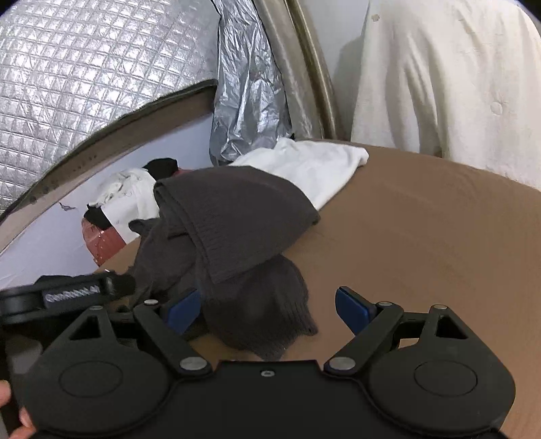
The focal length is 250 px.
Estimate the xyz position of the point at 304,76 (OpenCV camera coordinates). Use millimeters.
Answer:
(193, -794, 1065)

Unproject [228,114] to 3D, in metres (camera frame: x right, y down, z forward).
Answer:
(-0.169, -0.545, 1.035)

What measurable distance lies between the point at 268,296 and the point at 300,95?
106.3 cm

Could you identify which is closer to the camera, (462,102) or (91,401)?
(91,401)

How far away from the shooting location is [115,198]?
2.146 feet

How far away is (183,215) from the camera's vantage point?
1.335 ft

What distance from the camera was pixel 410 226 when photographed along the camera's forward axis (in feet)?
1.32

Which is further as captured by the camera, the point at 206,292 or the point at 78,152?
the point at 78,152

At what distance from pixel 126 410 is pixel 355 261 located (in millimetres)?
390

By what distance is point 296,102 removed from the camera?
43.31 inches

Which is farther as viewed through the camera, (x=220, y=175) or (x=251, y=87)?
(x=251, y=87)

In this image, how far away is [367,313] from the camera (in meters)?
0.10

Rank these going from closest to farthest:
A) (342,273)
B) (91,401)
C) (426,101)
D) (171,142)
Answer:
(91,401) < (342,273) < (426,101) < (171,142)

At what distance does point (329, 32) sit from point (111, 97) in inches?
39.68

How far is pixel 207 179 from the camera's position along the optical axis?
0.43 metres

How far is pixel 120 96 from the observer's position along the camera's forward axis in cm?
65.7

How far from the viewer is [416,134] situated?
73.6 centimetres

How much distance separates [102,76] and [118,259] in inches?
24.67

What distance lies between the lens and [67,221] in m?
0.76

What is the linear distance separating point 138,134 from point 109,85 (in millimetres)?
269

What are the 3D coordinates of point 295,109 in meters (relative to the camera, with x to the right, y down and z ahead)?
(0.144, -0.618, 1.125)

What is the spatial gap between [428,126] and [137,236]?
1005 millimetres

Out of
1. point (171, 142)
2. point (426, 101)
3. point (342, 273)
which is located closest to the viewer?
point (342, 273)
